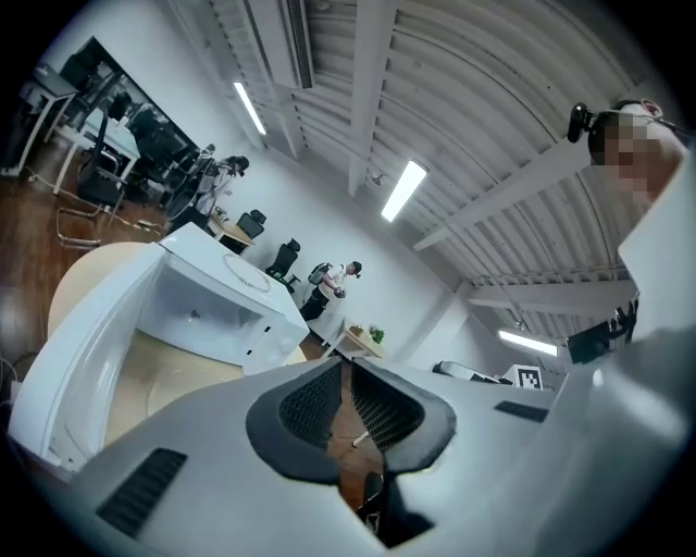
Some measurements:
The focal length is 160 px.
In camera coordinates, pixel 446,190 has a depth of 1.87 meters.
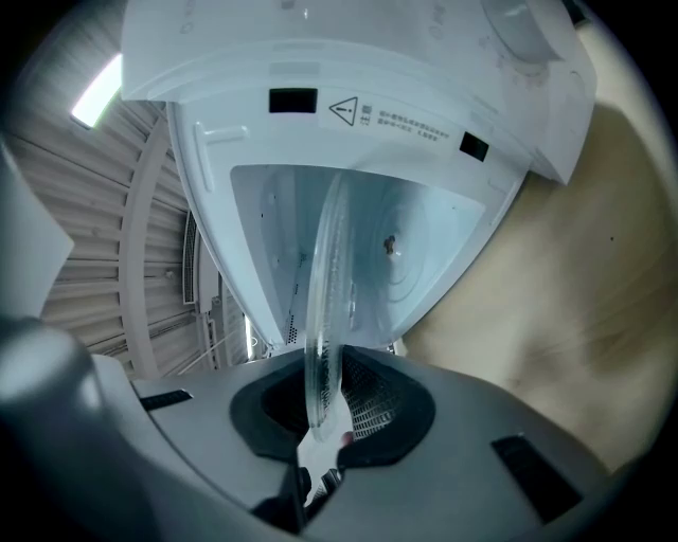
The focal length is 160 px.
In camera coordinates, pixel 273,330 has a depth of 0.22 meters.
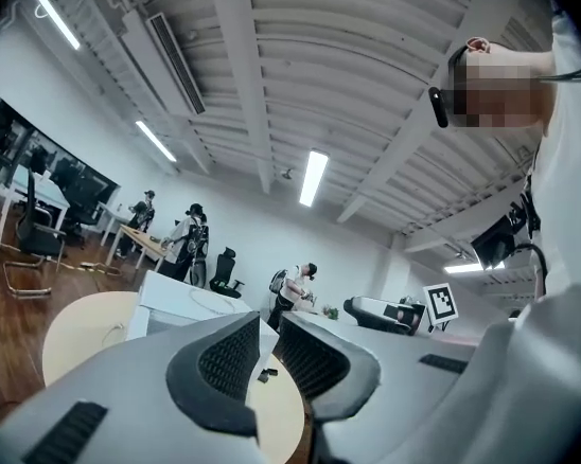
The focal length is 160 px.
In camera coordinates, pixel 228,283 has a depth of 2.86 meters.
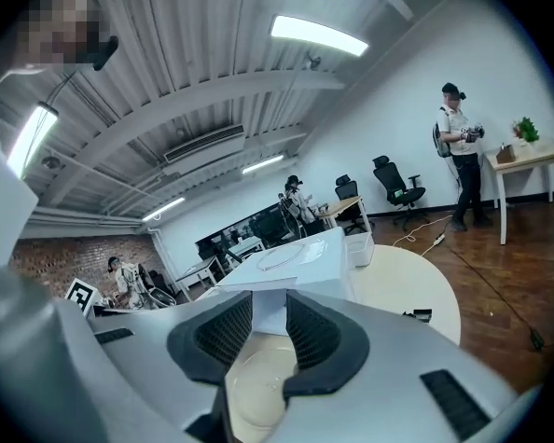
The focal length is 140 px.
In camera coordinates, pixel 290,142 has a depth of 3.96 meters.
